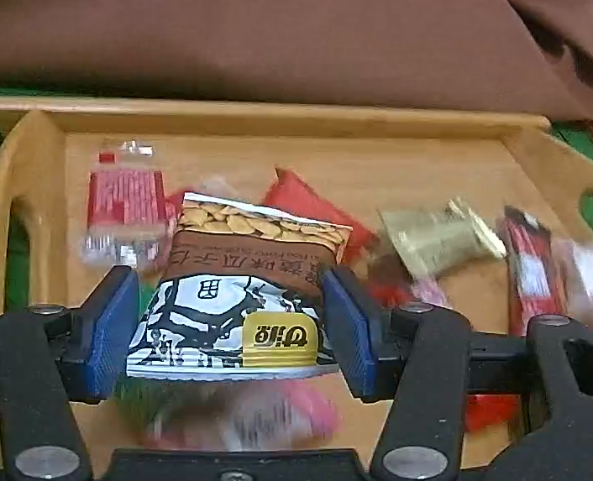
distant one of the spot at (263, 213), the spot at (398, 439) ... The spot at (263, 213)
measured depth of the spot at (102, 122) ... 32.4 cm
the shared wooden tray @ (407, 114) vs the spot at (497, 28) nearer ... The shared wooden tray @ (407, 114)
